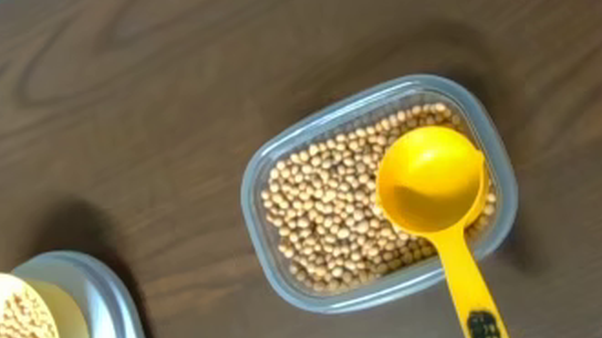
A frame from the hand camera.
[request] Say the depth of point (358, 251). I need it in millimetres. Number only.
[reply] 372
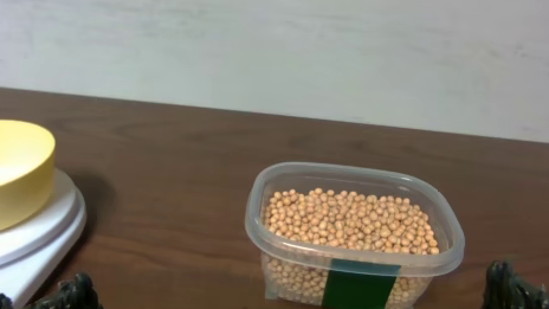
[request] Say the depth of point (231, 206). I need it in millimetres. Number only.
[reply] 402
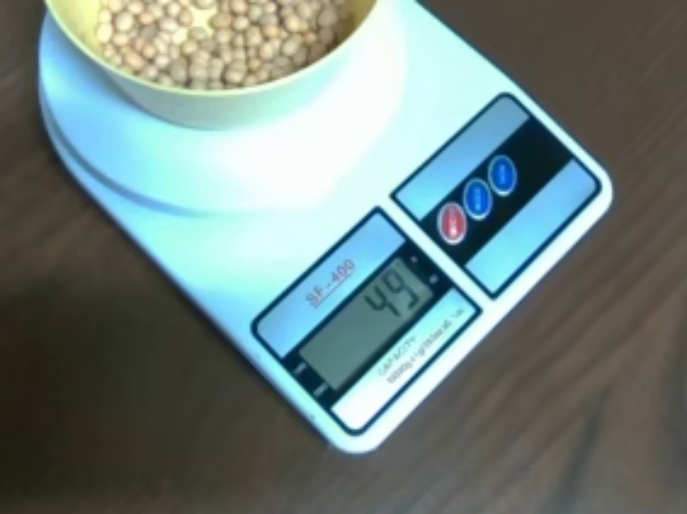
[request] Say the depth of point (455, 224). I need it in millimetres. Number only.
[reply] 300
